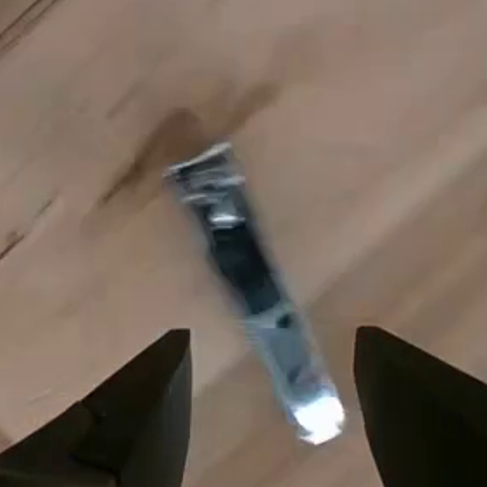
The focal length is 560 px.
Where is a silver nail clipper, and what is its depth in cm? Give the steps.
Location: (208, 180)
Edges: (197, 157), (336, 435)
Span in the image = √((336 − 197)² + (435 − 157)²) = 311 px
Physical span ≈ 8.1 cm
Depth = focal length × physical span / span in the image = 560 × 8.1 / 311 = 14.6 cm
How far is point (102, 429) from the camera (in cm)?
6.6
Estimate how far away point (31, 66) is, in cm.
13.0
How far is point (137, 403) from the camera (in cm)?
7.3
